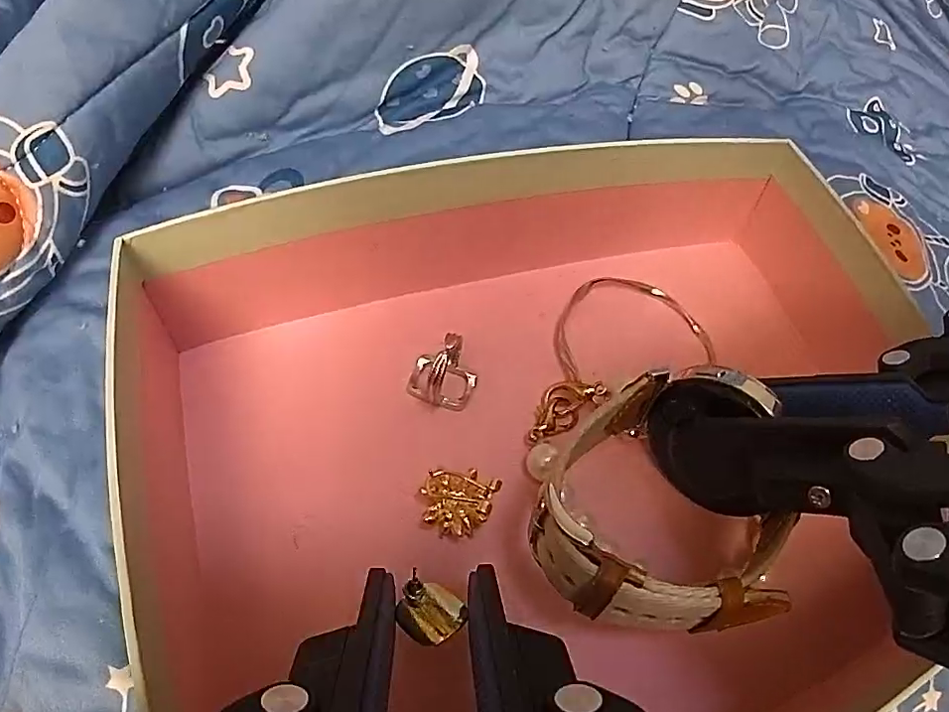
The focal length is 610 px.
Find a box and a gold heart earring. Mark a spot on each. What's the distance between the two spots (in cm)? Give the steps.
Box: pixel (119, 356), depth ~ 11.1 cm
Gold heart earring: pixel (432, 616), depth ~ 12.9 cm
Difference in the image plane ~ 8.4 cm
Depth difference = 12.9 - 11.1 = 1.8 cm
Total distance = sqrt(difference in the image plane**2 + depth difference**2) = sqrt(8.4**2 + 1.8**2) = 8.6 cm
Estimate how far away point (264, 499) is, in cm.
14.7
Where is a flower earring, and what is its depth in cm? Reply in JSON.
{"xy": [459, 501], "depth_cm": 14.5}
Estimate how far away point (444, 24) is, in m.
0.198
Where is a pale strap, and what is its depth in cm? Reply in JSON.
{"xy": [645, 584], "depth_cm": 10.8}
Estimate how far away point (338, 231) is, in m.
0.146
